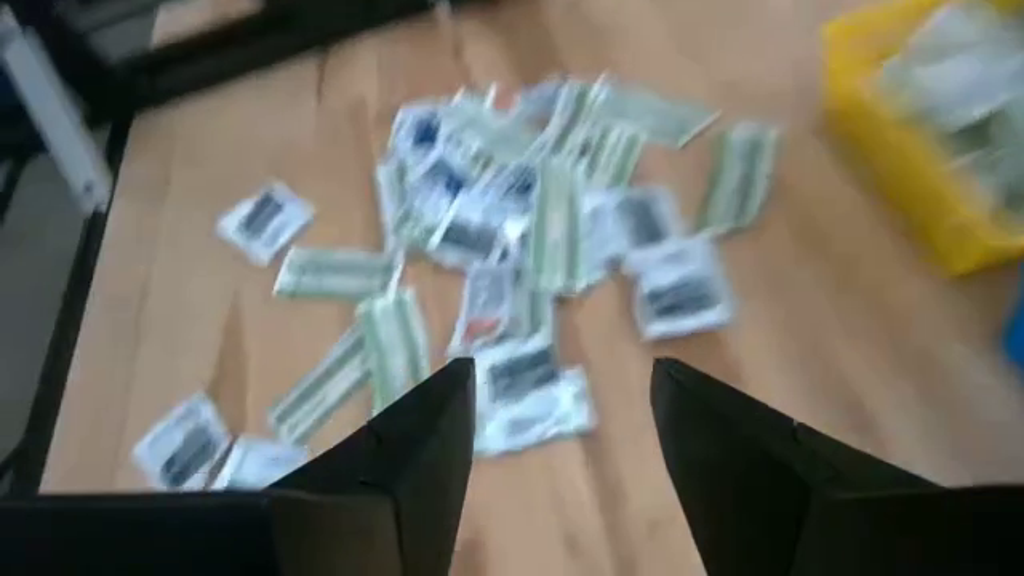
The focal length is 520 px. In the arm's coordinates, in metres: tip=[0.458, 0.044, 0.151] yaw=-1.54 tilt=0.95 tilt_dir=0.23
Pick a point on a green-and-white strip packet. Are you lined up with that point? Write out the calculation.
Green-and-white strip packet: pixel (389, 317)
Spot straight below the gripper: (631, 504)
Error right in the picture ≈ -0.128 m
Error up in the picture ≈ 0.105 m
Picture right, in the arm's axes = (cos(yaw), sin(yaw)) = (cos(-1.54), sin(-1.54)) = (0.031, -1.000)
Picture up, in the arm's axes = (-sin(yaw), cos(yaw)) = (1.000, 0.031)
Move = error right × picture right + error up × picture up = -0.128 × (0.031, -1.000) + 0.105 × (1.000, 0.031) = (0.101, 0.131) m
Goal = tip + move = (0.458, 0.044) + (0.101, 0.131) = (0.559, 0.175) m
Length of the move = √(0.101² + 0.131²) = 0.165 m
Lined up (within 0.02 m)? 0.165 ≥ 0.02, so no
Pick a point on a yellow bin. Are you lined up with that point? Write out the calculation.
Yellow bin: pixel (930, 191)
Spot straight below the gripper: (631, 504)
Error right in the picture ≈ 0.153 m
Error up in the picture ≈ 0.122 m
Picture right, in the arm's axes = (cos(yaw), sin(yaw)) = (cos(-1.54), sin(-1.54)) = (0.031, -1.000)
Picture up, in the arm's axes = (-sin(yaw), cos(yaw)) = (1.000, 0.031)
Move = error right × picture right + error up × picture up = 0.153 × (0.031, -1.000) + 0.122 × (1.000, 0.031) = (0.127, -0.149) m
Goal = tip + move = (0.458, 0.044) + (0.127, -0.149) = (0.585, -0.105) m
Length of the move = √(0.127² + (-0.149)²) = 0.196 m
Lined up (within 0.02 m)? 0.196 ≥ 0.02, so no
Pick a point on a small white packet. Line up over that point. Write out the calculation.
Small white packet: pixel (261, 224)
Spot straight below the gripper: (631, 504)
Error right in the picture ≈ -0.244 m
Error up in the picture ≈ 0.196 m
Picture right, in the arm's axes = (cos(yaw), sin(yaw)) = (cos(-1.54), sin(-1.54)) = (0.031, -1.000)
Picture up, in the arm's axes = (-sin(yaw), cos(yaw)) = (1.000, 0.031)
Move = error right × picture right + error up × picture up = -0.244 × (0.031, -1.000) + 0.196 × (1.000, 0.031) = (0.188, 0.250) m
Goal = tip + move = (0.458, 0.044) + (0.188, 0.250) = (0.646, 0.294) m
Length of the move = √(0.188² + 0.250²) = 0.313 m
Lined up before moving (within 0.02 m)? 0.313 ≥ 0.02, so no
